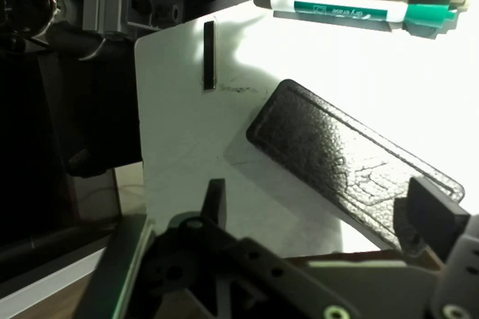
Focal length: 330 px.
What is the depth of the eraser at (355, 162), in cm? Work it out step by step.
Actual size: about 5.0 cm
Edges: (329, 201), (376, 133)
Size in the image = sqrt((376 - 329)^2 + (201 - 133)^2) = 83 px
Distance from the camera = focal length * actual size / size in the image = 330 * 5.0 / 83 = 19.9 cm
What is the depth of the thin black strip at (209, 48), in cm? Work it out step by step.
Actual size: about 5.6 cm
Edges: (209, 21), (209, 90)
Size in the image = 90 - 21 = 69 px
Distance from the camera = focal length * actual size / size in the image = 330 * 5.6 / 69 = 26.8 cm
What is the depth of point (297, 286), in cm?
7.8
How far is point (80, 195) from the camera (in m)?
1.350
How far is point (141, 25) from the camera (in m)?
0.286
